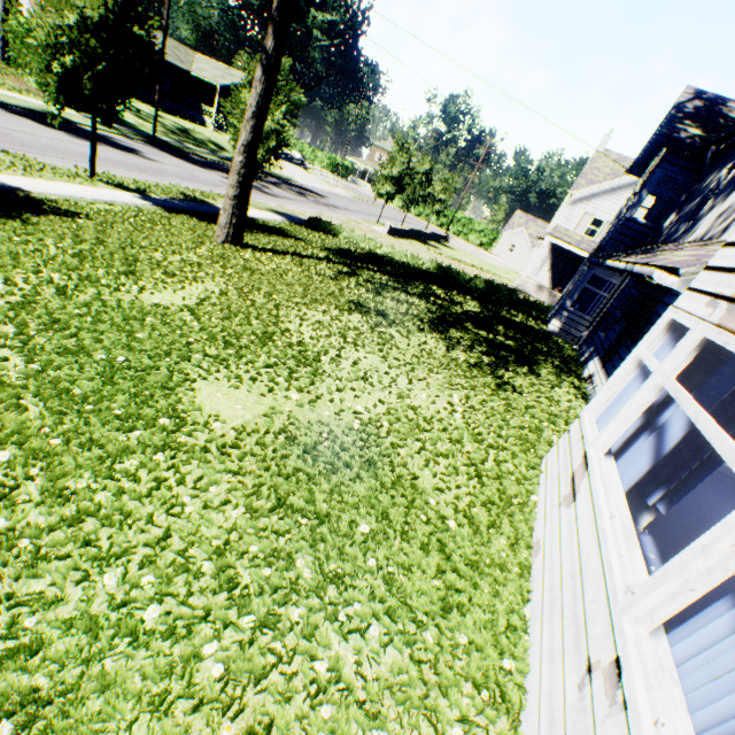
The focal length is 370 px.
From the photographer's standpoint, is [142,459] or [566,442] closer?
[142,459]

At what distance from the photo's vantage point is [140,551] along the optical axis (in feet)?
8.63

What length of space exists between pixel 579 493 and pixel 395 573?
6.31ft

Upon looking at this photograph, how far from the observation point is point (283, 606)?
2.56 metres

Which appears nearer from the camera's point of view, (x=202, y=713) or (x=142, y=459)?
(x=202, y=713)

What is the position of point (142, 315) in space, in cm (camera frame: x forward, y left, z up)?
(555, 339, 79)

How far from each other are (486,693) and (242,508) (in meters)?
2.23

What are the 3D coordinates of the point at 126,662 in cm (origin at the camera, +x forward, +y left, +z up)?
(207, 135, -166)

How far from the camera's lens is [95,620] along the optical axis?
2.18 metres

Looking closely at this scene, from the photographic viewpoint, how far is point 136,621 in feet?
7.30

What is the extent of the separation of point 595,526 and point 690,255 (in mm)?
4710

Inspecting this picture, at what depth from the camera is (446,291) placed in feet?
46.5

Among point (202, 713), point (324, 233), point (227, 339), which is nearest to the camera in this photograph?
point (202, 713)

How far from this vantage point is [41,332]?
446 cm

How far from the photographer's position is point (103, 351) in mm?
4430

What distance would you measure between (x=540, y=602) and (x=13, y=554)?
3.78m

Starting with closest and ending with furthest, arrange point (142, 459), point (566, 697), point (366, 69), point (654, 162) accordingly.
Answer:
point (566, 697), point (142, 459), point (654, 162), point (366, 69)

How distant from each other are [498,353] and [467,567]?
6.87m

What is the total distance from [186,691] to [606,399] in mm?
4952

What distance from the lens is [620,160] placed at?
30.6 meters

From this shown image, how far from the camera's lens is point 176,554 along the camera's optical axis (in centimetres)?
269

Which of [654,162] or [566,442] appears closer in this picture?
[566,442]

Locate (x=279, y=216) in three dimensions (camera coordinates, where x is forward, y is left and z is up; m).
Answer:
(19.56, 4.68, 8.04)
